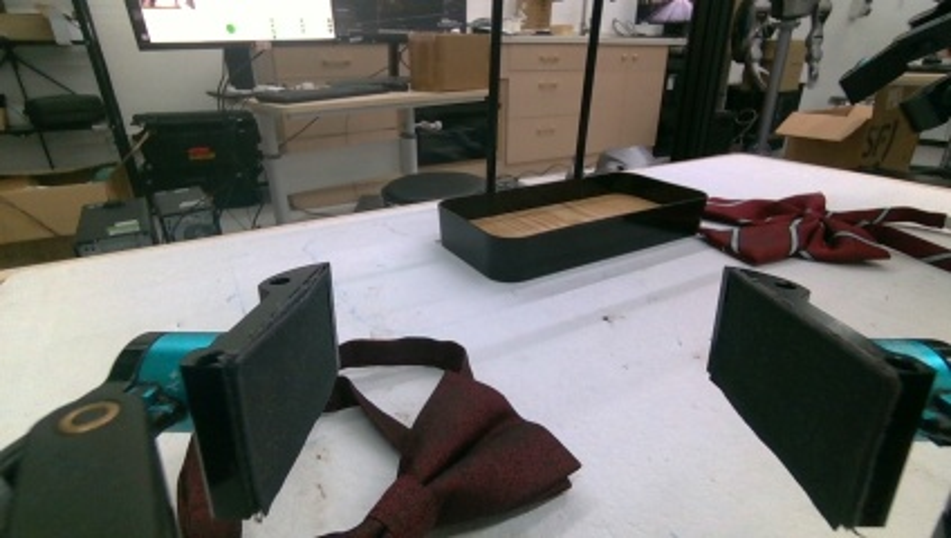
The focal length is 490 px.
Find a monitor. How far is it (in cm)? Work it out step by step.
Position in the image: (173, 23)
Edges: (133, 24), (333, 24)
Size in the image = 333 − 133 = 200 px
Real size ≈ 58.1 cm
Distance from the camera = focal length × real size / size in the image = 490 × 58.1 / 200 = 142.3 cm
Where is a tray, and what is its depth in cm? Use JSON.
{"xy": [582, 236], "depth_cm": 32.0}
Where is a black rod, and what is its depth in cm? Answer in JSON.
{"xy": [593, 66], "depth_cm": 40.3}
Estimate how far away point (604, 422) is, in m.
0.192
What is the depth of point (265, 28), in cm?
150.0
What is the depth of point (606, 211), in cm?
40.7
